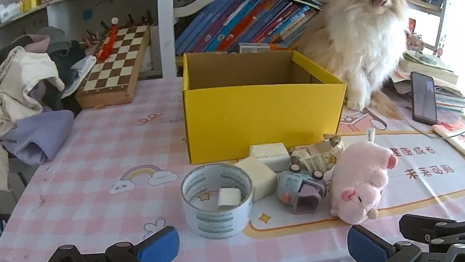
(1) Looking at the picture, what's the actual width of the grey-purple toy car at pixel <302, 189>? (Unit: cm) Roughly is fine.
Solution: About 6 cm, judging by the image.
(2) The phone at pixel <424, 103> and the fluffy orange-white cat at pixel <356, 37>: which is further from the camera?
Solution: My answer is the phone.
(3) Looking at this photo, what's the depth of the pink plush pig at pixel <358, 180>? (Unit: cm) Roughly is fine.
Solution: It's roughly 29 cm from the lens.
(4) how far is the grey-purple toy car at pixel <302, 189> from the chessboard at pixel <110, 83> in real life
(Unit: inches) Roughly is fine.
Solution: ~20 in
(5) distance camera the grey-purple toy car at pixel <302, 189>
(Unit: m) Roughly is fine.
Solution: Roughly 0.30 m from the viewpoint.
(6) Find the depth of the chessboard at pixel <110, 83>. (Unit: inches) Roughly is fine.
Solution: 20 in.
